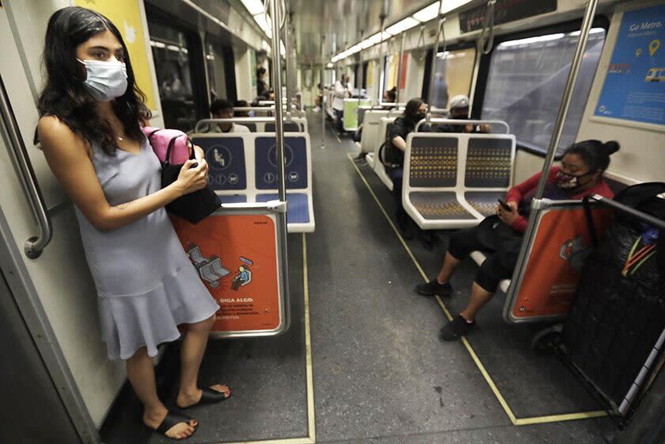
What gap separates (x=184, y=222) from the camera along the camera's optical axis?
1666mm

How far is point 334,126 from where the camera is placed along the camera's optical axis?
12.7 meters

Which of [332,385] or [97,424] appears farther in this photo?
[332,385]

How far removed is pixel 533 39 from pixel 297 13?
3.49 meters

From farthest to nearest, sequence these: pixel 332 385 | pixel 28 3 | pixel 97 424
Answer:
pixel 332 385, pixel 97 424, pixel 28 3

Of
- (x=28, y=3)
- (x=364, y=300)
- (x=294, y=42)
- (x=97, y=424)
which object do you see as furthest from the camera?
(x=294, y=42)

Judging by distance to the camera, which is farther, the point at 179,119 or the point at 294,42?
the point at 294,42

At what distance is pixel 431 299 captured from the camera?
115 inches

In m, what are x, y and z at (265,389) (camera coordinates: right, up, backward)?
(-0.39, -0.97, -2.07)

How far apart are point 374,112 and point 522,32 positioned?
2.61 meters

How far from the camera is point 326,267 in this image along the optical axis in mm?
3383

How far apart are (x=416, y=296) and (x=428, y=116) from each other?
1749 millimetres

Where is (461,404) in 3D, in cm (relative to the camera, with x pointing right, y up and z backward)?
(72, -102, -199)

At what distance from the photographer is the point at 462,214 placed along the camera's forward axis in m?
3.11

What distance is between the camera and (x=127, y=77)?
1.31 m

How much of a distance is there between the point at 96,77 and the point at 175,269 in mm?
777

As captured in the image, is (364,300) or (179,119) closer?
(364,300)

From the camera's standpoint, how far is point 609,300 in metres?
1.80

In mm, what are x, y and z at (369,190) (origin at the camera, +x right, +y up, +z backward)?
(589, 500, -5695)

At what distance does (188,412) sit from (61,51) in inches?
68.4

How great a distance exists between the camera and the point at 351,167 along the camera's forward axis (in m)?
7.09

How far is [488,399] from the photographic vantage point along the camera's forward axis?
2021mm

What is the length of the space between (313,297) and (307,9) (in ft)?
14.0
